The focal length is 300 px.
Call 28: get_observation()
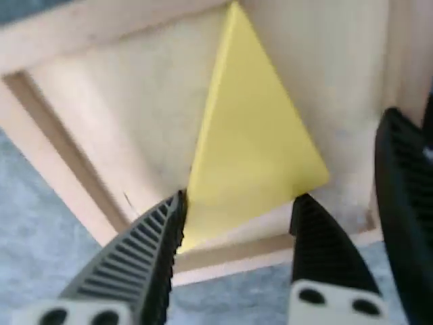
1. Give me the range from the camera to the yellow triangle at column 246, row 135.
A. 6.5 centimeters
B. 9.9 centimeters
B.
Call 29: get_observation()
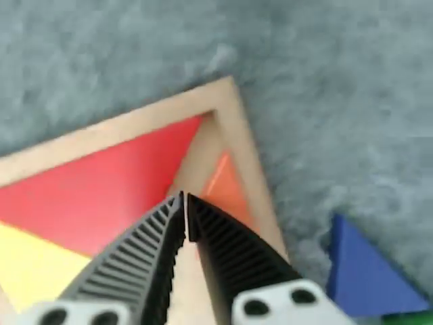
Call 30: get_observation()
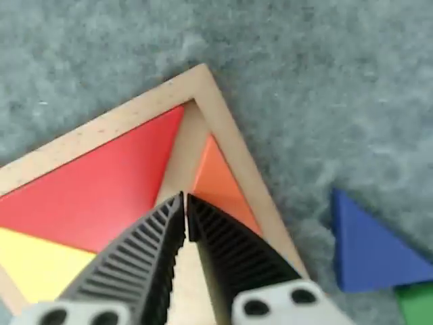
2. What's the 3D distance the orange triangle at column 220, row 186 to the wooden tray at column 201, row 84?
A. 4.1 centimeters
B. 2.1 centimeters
A.
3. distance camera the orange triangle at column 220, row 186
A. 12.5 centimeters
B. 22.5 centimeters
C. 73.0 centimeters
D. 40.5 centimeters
A.
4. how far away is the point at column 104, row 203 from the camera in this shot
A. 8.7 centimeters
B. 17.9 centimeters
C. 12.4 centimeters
C.
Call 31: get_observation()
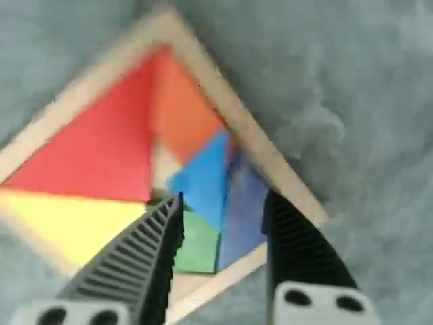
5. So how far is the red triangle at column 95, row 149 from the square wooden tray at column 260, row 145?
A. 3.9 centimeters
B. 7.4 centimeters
B.
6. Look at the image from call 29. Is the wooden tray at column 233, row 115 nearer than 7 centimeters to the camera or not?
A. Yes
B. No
B.
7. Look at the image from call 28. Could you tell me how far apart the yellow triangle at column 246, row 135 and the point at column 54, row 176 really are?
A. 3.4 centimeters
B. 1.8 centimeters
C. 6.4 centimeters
C.
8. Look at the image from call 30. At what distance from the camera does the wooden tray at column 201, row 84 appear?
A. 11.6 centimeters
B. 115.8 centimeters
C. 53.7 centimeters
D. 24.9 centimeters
A.
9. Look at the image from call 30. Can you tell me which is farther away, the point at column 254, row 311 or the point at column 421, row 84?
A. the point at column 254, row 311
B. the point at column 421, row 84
B.
